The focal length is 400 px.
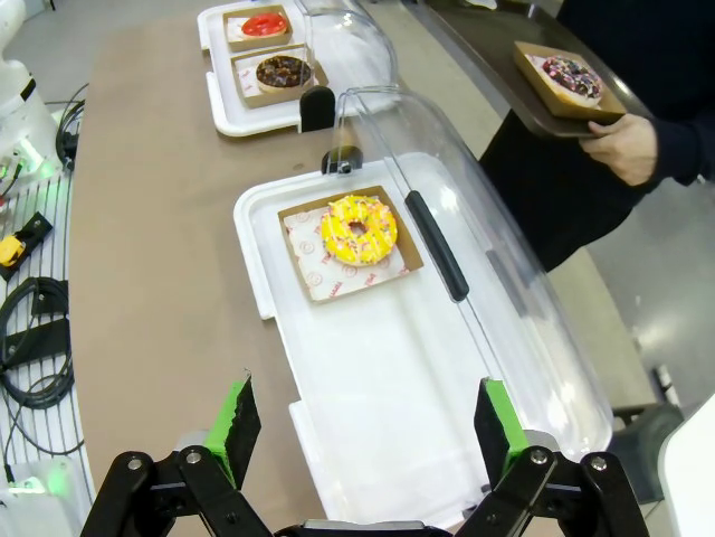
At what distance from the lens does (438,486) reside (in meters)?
0.394

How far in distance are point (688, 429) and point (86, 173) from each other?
3.421 ft

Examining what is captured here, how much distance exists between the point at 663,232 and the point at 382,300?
2.217 meters

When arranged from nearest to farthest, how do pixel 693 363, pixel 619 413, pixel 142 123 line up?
pixel 142 123
pixel 619 413
pixel 693 363

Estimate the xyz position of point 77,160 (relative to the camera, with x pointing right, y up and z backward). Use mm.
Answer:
(-466, 194, -542)

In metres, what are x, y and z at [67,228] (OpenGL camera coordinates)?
(-0.568, 0.095, -0.648)

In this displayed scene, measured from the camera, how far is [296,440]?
0.407 metres

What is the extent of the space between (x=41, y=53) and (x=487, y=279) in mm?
2948

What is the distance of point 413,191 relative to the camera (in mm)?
312

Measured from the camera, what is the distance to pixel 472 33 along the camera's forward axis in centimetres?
50.6

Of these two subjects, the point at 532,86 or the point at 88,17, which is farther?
the point at 88,17

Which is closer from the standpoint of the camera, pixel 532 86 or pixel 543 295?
pixel 543 295

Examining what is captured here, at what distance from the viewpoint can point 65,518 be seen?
0.402 m

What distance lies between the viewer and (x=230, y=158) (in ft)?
1.851

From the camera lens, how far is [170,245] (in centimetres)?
49.2

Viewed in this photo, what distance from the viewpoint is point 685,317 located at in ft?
5.268

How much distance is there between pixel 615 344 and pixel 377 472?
1.508m

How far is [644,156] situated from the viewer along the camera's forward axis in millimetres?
373

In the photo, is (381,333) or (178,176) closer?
(381,333)

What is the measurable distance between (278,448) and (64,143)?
0.790 m

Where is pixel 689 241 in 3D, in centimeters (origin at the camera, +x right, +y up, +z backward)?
(201.7, 21.9, -186.4)

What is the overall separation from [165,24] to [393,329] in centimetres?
84.9

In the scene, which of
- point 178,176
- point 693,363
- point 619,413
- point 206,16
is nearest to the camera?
point 178,176
